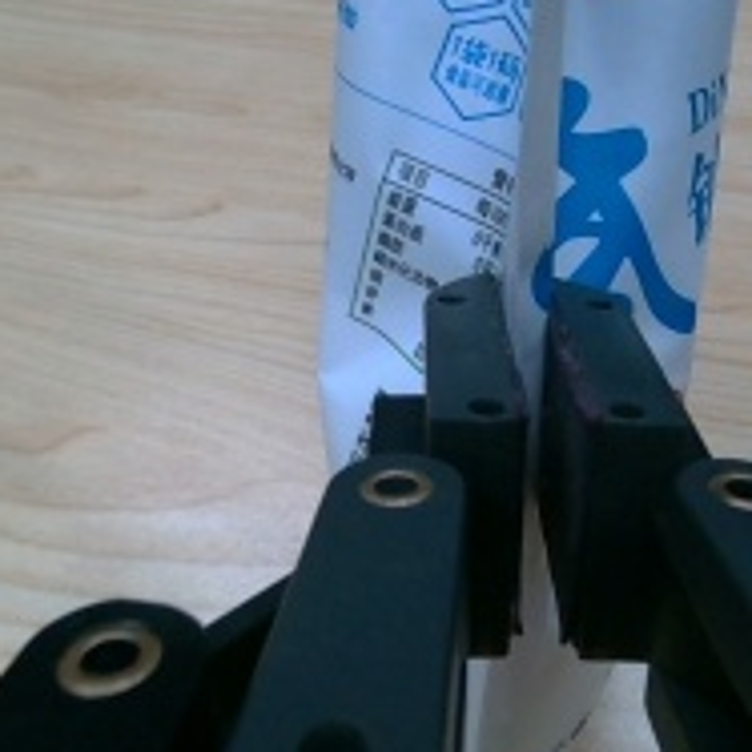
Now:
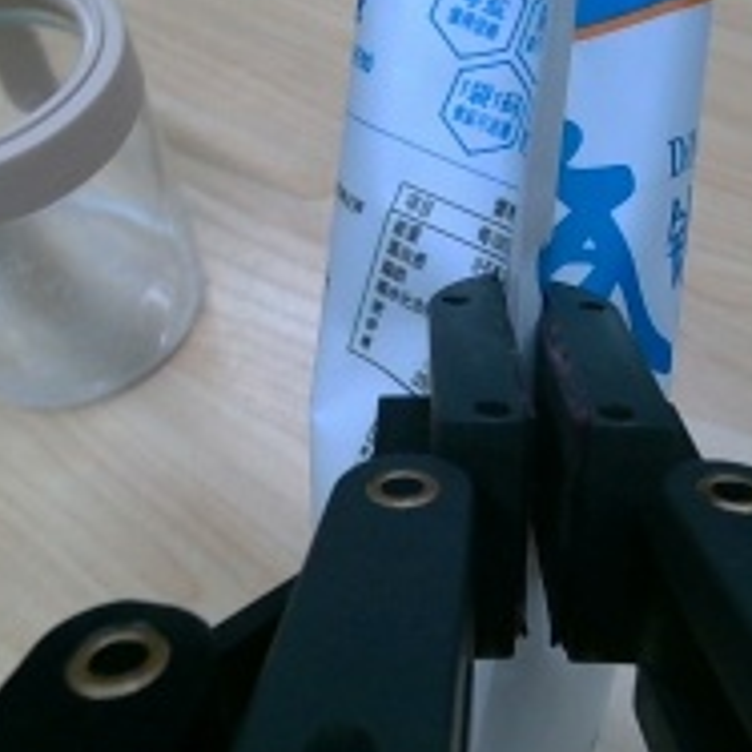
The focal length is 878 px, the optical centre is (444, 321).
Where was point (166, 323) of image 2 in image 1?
out of view
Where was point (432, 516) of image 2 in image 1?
on the gripper
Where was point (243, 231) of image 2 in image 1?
out of view
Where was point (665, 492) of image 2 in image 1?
on the gripper
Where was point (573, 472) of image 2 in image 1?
on the gripper
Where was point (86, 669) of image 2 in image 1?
on the gripper
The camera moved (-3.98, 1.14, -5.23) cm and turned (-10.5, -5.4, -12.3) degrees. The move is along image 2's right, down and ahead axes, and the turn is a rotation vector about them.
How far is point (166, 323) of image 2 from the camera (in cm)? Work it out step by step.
In image 1: out of view, so can't triangulate
Depth by eye ≈ 24.3 cm
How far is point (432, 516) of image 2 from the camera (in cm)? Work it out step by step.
In image 1: it moves with the camera, so can't triangulate
Depth by eye ≈ 6.8 cm
